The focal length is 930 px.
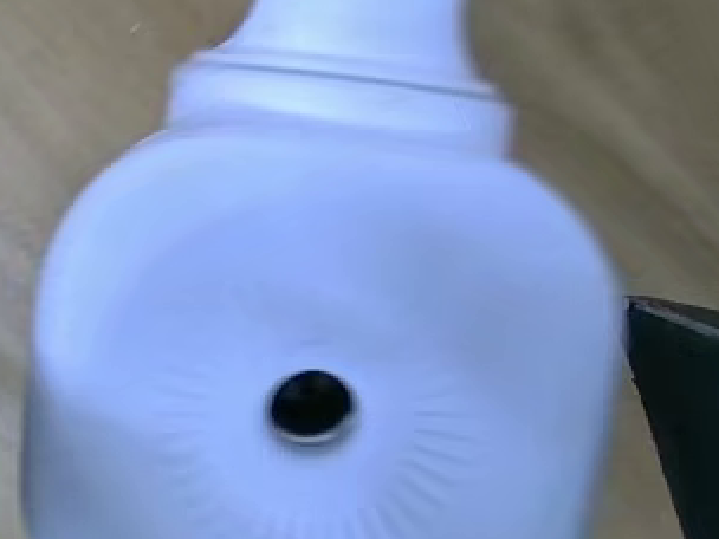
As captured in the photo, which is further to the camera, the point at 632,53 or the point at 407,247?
the point at 632,53

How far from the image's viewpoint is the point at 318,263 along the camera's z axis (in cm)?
8.7

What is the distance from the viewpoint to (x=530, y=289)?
0.091 meters

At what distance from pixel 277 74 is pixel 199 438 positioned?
0.038 m

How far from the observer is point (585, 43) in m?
0.124

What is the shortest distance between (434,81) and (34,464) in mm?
57

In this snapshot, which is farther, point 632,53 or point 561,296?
point 632,53

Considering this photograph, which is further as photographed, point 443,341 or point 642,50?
point 642,50

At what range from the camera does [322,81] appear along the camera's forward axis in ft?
0.315

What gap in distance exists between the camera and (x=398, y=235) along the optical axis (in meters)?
0.087

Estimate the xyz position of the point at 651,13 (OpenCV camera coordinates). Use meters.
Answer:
(0.037, -0.033, 0.124)

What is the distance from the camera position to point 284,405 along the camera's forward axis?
3.59 inches

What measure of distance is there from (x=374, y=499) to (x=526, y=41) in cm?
6.4

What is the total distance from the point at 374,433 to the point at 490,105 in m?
0.036

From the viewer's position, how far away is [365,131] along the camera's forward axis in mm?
92

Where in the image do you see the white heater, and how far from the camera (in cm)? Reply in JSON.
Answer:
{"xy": [320, 412], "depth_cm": 9.1}

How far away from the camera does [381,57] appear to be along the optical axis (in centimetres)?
9.8

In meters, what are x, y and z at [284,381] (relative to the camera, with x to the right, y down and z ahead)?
(-0.007, 0.011, 0.090)
